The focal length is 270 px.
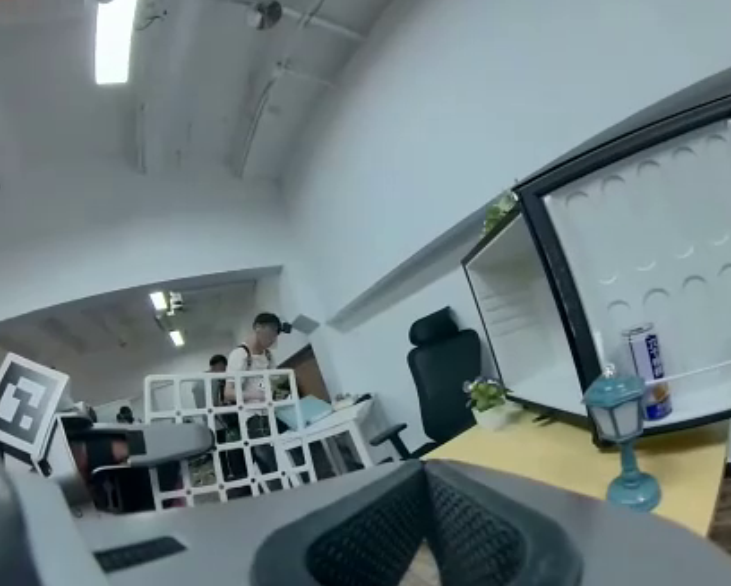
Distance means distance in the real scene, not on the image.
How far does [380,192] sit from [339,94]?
988mm

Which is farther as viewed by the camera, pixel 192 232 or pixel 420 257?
pixel 192 232

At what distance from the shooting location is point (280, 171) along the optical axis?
283.2 cm

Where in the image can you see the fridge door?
[679,258]

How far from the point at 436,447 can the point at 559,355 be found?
2.989ft

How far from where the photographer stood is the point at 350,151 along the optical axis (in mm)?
1808

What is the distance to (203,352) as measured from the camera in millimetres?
4363

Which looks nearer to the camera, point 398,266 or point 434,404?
point 434,404

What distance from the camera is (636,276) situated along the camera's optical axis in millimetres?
258

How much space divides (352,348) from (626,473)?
2.210m

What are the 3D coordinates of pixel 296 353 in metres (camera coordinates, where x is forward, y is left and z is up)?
(2.980, 0.772, -0.657)

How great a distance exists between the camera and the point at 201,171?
254.8cm

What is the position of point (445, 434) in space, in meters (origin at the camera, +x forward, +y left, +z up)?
(1.276, -0.404, -0.757)

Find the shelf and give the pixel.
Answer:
[212, 425]

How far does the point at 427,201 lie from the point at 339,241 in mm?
871

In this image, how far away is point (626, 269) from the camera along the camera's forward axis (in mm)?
270

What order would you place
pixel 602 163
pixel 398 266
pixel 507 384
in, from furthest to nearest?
pixel 398 266 → pixel 507 384 → pixel 602 163

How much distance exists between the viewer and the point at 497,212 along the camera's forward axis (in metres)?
0.590

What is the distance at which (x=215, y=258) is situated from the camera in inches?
90.39
